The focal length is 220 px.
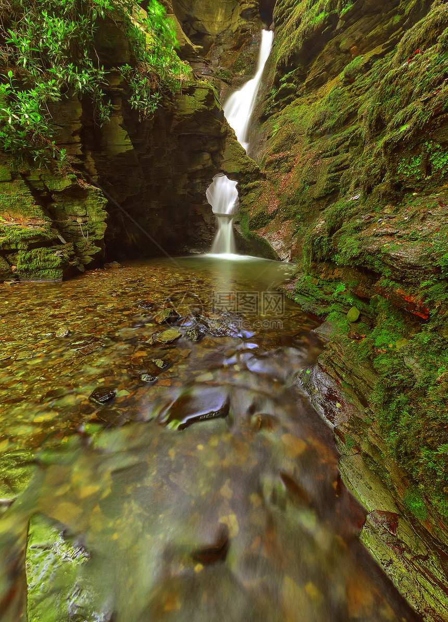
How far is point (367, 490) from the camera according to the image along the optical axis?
1556mm

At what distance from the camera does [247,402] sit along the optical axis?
91.3 inches

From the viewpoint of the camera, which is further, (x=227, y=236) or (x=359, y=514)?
(x=227, y=236)

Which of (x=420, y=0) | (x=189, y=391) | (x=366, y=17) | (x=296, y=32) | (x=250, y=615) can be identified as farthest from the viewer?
(x=296, y=32)

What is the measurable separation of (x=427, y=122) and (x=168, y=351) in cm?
408

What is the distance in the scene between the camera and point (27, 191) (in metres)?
5.59

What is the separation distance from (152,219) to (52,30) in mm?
6014

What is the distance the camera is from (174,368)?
8.79 ft

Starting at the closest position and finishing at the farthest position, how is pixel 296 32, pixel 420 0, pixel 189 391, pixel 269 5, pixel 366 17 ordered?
1. pixel 189 391
2. pixel 420 0
3. pixel 366 17
4. pixel 296 32
5. pixel 269 5

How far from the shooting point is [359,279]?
3084 millimetres

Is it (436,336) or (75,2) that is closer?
(436,336)

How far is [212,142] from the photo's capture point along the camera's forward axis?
10.7 meters

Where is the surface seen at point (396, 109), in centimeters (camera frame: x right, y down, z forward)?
(254, -296, 322)

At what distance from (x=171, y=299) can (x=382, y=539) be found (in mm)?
4292

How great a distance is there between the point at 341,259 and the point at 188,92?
1031 cm

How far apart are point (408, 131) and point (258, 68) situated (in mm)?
22891

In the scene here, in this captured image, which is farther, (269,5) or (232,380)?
(269,5)

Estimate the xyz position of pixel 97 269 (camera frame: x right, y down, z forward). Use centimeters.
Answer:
(-405, -132, 701)

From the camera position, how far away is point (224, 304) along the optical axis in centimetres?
469

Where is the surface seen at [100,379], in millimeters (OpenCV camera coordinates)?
(-1342, 740, 2379)

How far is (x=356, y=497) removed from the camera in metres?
1.55

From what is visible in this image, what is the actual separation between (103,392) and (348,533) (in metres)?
2.24

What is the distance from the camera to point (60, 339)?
296 centimetres
